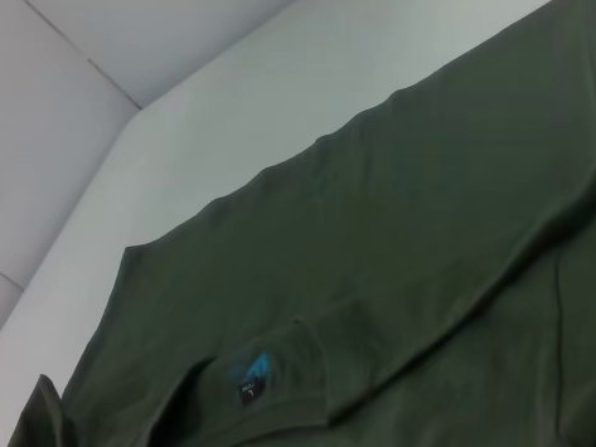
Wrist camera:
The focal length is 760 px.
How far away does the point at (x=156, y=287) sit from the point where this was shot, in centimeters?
Around 70.6 cm
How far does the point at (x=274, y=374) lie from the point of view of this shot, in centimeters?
Around 47.9 cm
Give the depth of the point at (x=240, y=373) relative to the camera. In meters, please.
Around 0.507 m
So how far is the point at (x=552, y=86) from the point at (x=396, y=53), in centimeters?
Around 22.8 cm
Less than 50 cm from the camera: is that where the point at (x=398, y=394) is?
Yes
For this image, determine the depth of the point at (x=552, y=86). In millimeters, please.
Around 474 mm
